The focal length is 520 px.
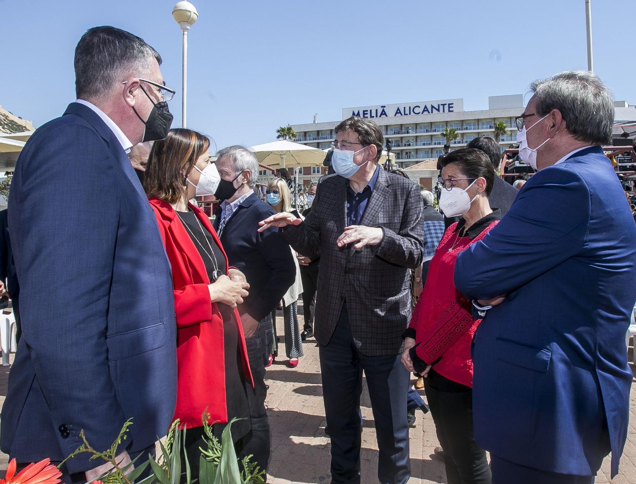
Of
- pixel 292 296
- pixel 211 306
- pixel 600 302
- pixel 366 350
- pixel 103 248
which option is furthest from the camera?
pixel 292 296

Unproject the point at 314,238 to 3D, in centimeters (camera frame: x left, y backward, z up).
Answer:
(2, -294, 2)

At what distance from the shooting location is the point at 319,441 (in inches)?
160

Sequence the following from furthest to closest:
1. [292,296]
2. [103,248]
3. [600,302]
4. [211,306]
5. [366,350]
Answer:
[292,296]
[366,350]
[211,306]
[600,302]
[103,248]

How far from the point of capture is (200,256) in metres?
2.13

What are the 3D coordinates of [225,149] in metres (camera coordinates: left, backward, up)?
(0.60, -3.32, 0.59)

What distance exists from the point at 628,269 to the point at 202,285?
1.41 meters

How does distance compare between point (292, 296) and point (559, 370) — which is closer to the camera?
point (559, 370)

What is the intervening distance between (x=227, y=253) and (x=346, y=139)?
94 cm

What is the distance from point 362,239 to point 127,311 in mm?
1318

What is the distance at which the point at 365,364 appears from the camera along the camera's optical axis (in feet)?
9.18

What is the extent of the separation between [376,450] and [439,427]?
5.40 feet

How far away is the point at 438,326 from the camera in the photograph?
232 cm

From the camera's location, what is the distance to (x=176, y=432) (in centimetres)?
106

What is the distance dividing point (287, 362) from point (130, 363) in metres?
4.92

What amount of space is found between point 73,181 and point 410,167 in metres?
34.1

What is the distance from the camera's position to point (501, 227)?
1.69 m

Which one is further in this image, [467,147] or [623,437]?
[467,147]

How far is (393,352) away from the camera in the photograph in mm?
2744

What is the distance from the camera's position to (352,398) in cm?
290

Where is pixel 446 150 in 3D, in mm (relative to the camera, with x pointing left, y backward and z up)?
(-1070, -4411, 768)

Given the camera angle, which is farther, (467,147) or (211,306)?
(467,147)

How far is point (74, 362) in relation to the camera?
4.25ft
